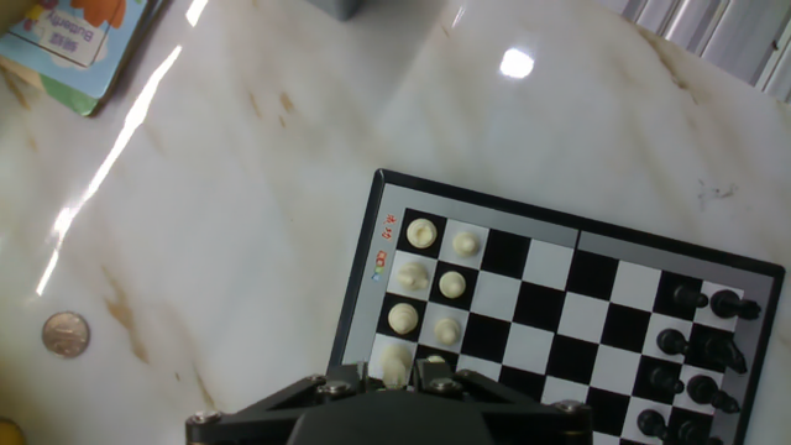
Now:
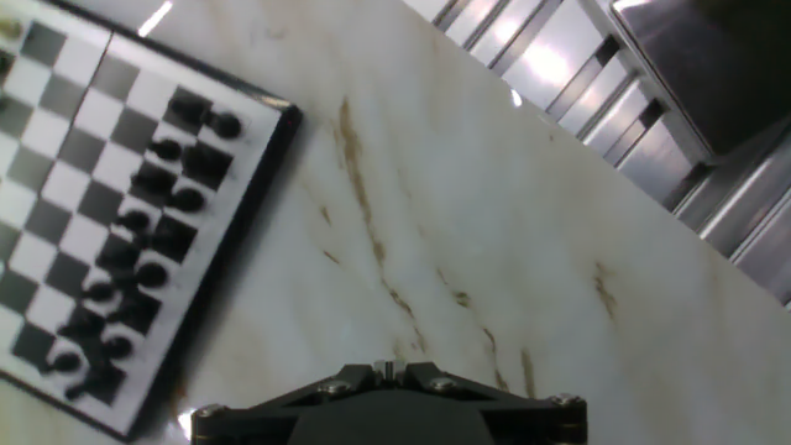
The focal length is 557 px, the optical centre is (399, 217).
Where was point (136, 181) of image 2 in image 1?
[639, 379]
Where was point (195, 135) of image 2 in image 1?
[690, 319]
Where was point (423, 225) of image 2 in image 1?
out of view
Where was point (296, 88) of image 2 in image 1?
[756, 244]
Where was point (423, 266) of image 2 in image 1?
out of view
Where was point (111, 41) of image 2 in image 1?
[580, 238]
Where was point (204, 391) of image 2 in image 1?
out of view
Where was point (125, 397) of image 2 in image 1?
out of view
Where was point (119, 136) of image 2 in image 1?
[609, 336]
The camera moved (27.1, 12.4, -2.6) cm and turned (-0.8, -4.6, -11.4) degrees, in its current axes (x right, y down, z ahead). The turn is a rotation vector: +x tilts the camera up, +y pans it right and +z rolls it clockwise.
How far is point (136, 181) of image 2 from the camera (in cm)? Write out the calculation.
Match in image 1: (639, 379)
Lens distortion: small
Without the rotation = (639, 379) rotated by (0.8, 4.6, 11.4) degrees = (655, 426)
Disparity in x = 655 − 136 = 519 px
Pixels from centre = 655 − 399 = 256 px
Depth = (focal length × move right − pixels from centre × move ahead) / disparity = (557 × 27.1 − 256 × (-2.6)) / 519 = (15094.7 − (-665.6)) / 519 = 15760.3 / 519 = 30.4 cm
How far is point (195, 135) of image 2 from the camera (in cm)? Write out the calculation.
Match in image 1: (690, 319)
Lens distortion: small
Without the rotation = (690, 319) rotated by (0.8, 4.6, 11.4) degrees = (721, 378)
Disparity in x = 721 − 195 = 526 px
Pixels from centre = 721 − 399 = 322 px
Depth = (focal length × move right − pixels from centre × move ahead) / disparity = (557 × 27.1 − 322 × (-2.6)) / 526 = (15094.7 − (-837.2)) / 526 = 15931.9 / 526 = 30.3 cm
